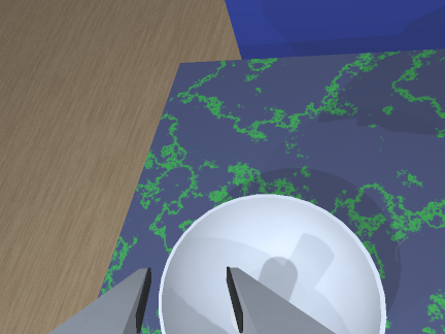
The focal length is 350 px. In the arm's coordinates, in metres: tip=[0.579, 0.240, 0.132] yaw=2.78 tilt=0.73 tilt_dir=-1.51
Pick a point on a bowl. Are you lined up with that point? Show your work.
Bowl: pixel (281, 261)
Where the gripper would land if lowered straight down: (256, 315)
Gap right in the picture ≈ 0.019 m
Gap up in the picture ≈ 0.053 m
Picture right, in the arm's axes = (cos(yaw), sin(yaw)) = (cos(2.78), sin(2.78)) = (-0.935, 0.354)
Picture up, in the arm's axes = (-sin(yaw), cos(yaw)) = (-0.354, -0.935)
Move = gap right × picture right + gap up × picture up = 0.019 × (-0.935, 0.354) + 0.053 × (-0.354, -0.935) = (-0.037, -0.043) m
Goal = tip + move = (0.579, 0.240) + (-0.037, -0.043) = (0.542, 0.197) m
Length of the move = √((-0.037)² + (-0.043)²) = 0.057 m
Lined up (within 0.02 m)? 0.057 ≥ 0.02, so no
